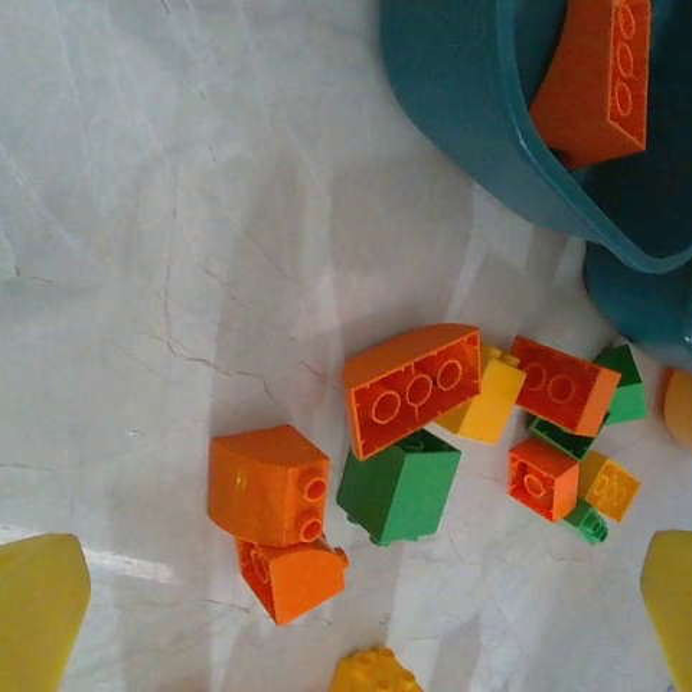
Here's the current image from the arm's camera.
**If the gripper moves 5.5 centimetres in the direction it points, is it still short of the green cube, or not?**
Yes

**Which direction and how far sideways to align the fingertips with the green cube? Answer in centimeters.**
Roughly 1.5 centimetres right.

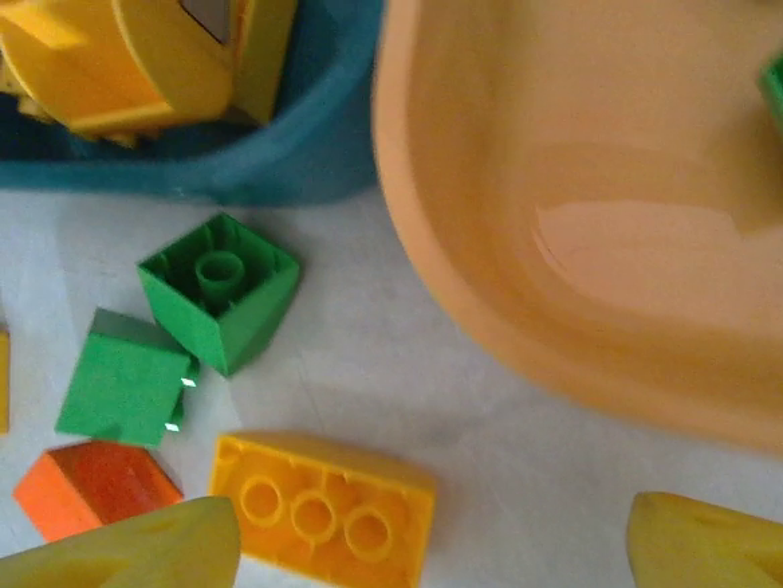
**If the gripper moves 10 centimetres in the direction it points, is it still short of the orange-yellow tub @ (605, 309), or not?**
No

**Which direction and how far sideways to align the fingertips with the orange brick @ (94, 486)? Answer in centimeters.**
Roughly 9.8 centimetres left.

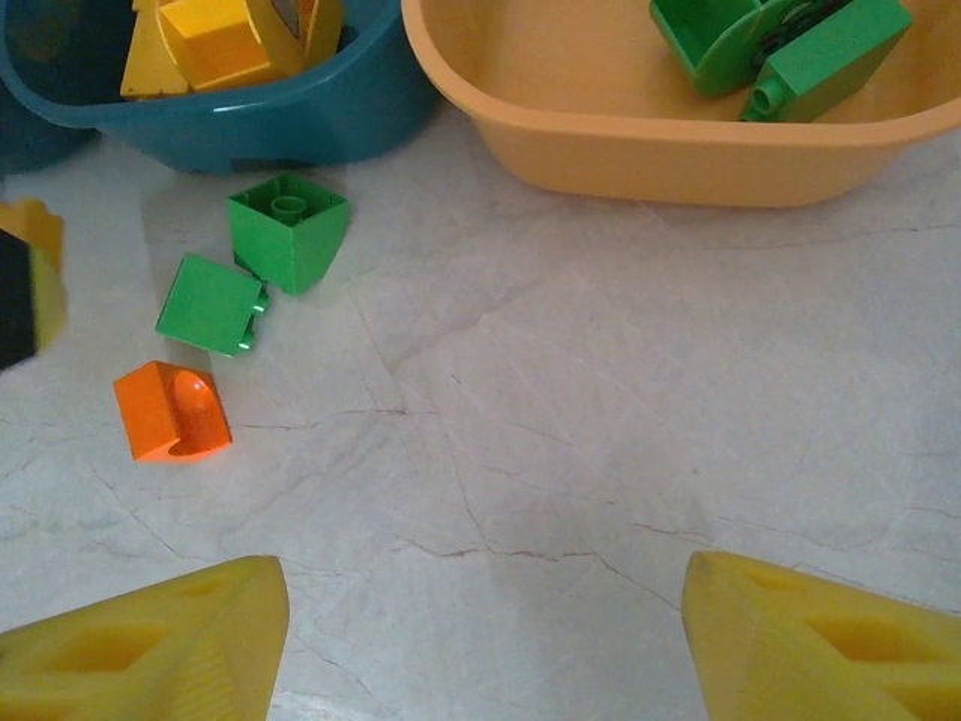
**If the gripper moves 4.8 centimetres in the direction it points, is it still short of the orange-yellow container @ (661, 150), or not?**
Yes

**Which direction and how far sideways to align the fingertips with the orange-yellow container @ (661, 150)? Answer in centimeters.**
Roughly 4.7 centimetres right.

